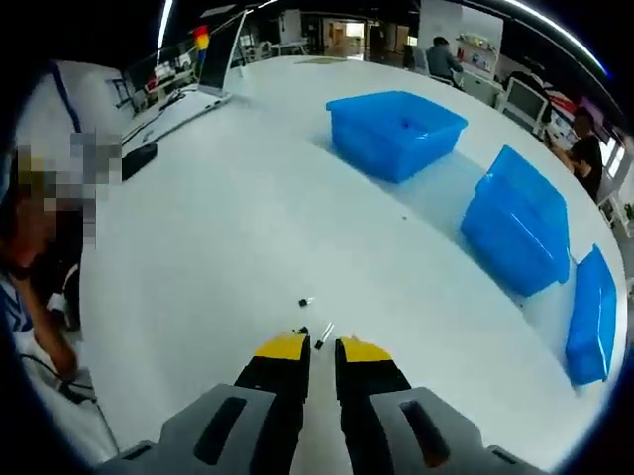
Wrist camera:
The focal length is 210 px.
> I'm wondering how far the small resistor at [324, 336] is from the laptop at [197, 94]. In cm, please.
79.2 cm
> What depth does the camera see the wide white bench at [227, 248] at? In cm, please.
16.6 cm
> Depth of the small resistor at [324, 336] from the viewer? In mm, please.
126 mm
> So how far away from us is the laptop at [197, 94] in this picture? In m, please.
0.493 m
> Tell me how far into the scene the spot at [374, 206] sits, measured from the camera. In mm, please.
187 mm
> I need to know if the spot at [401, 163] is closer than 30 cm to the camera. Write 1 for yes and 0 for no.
1
